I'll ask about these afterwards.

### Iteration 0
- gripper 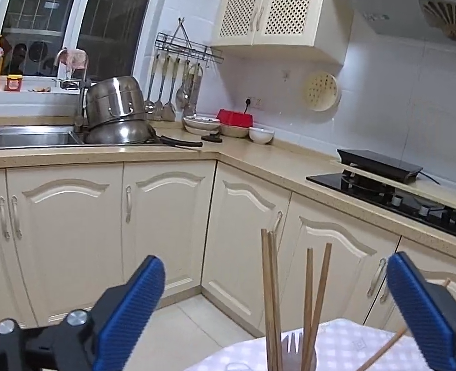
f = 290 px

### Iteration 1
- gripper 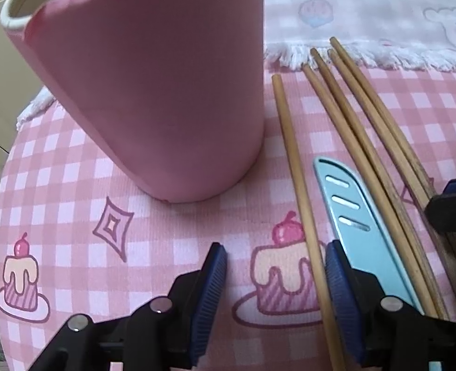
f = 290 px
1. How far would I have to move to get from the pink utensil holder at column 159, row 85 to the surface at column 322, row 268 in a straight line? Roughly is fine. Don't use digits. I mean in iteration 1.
ten centimetres
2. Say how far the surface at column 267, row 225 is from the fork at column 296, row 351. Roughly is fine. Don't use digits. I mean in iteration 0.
eighty-eight centimetres
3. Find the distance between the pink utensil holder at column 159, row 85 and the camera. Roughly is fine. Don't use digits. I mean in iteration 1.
seven centimetres
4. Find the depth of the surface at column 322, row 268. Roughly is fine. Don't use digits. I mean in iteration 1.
twelve centimetres
